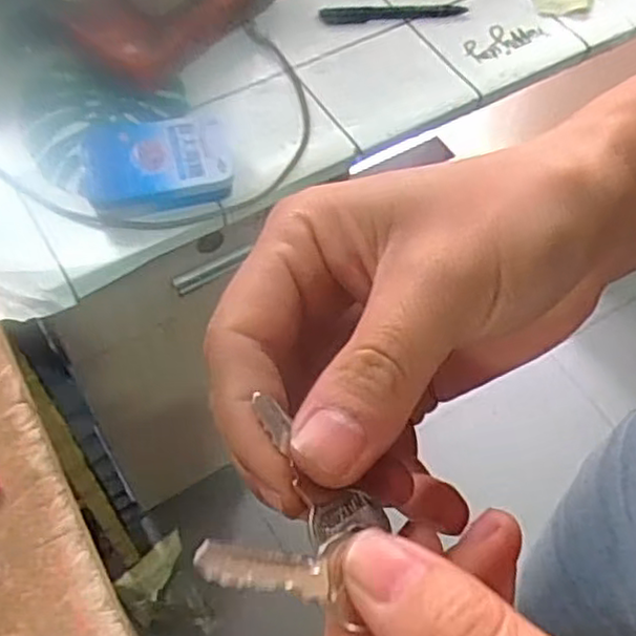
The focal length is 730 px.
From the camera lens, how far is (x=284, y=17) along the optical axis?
24.26 inches

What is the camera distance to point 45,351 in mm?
623

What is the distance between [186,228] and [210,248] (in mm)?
67

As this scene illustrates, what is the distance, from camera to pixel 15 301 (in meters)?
0.475

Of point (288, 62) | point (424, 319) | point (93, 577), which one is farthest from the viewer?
point (288, 62)

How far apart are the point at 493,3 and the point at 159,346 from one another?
1.407 feet

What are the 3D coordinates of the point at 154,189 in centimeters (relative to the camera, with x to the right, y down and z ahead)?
(-11.4, -8.9, 50.6)

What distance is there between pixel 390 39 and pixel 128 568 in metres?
0.760

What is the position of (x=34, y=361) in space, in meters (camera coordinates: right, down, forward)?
(-0.247, 0.038, 0.625)

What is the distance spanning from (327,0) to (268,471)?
0.571m

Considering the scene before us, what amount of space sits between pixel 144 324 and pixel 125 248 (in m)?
0.114

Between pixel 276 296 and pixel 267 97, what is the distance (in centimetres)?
45.6

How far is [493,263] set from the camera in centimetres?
15.6

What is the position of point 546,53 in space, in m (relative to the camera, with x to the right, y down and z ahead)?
(0.193, -0.224, 0.626)

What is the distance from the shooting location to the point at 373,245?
166 millimetres

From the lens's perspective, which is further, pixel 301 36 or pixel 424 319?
pixel 301 36

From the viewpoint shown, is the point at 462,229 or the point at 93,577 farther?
the point at 93,577

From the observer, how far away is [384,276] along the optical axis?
16.2 centimetres

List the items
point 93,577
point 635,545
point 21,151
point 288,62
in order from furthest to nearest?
1. point 288,62
2. point 21,151
3. point 635,545
4. point 93,577

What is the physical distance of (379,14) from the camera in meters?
0.635

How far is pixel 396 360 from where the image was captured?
0.146 m

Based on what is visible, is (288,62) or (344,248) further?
(288,62)

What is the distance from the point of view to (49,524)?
0.822ft
